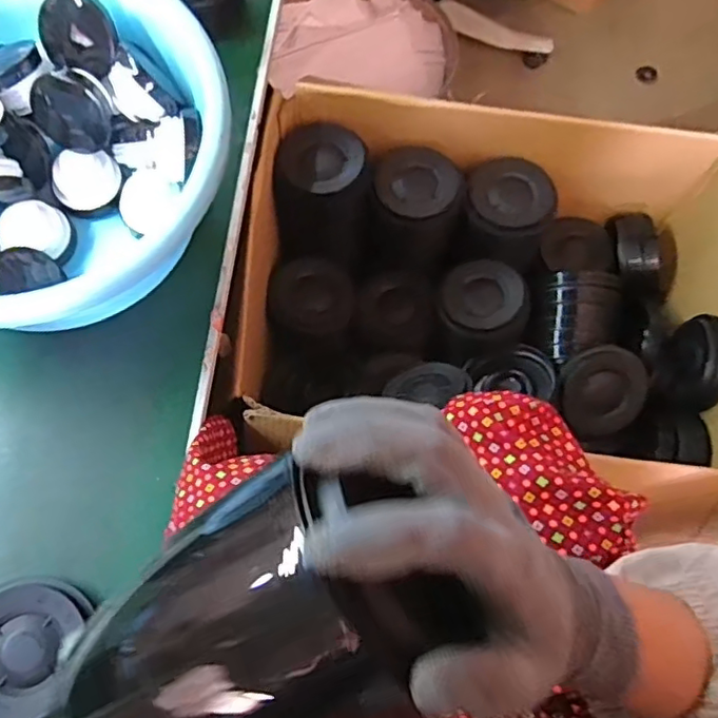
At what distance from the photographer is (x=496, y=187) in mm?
850

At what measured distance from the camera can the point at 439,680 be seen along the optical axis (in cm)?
20.7

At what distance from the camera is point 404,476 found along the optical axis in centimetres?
24.3

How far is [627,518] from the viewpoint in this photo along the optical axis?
1.552ft

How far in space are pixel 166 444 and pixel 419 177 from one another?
1.604ft

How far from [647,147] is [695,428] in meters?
0.367

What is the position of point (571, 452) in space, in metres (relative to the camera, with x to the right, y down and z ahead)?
(0.172, 0.079, 0.519)

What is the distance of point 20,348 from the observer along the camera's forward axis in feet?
1.965

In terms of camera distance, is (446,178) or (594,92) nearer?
(446,178)

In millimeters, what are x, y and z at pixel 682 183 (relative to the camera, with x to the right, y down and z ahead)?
(417, -222, 876)

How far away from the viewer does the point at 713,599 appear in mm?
321

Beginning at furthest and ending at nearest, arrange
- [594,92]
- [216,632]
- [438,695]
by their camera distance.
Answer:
[594,92]
[216,632]
[438,695]

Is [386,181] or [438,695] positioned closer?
[438,695]

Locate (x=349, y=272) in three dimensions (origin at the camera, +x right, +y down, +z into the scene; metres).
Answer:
(-0.017, -0.117, 0.882)

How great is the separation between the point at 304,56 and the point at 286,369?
2.530 ft

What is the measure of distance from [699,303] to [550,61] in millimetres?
1112

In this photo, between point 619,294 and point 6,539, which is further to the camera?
point 619,294

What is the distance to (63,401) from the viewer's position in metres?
0.586

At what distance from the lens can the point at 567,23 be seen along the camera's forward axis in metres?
1.797

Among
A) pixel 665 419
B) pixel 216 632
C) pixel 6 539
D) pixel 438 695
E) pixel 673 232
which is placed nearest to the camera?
pixel 438 695

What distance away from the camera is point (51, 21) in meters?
0.634

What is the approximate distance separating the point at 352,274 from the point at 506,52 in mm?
1149

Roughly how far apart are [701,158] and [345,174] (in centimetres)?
44.8
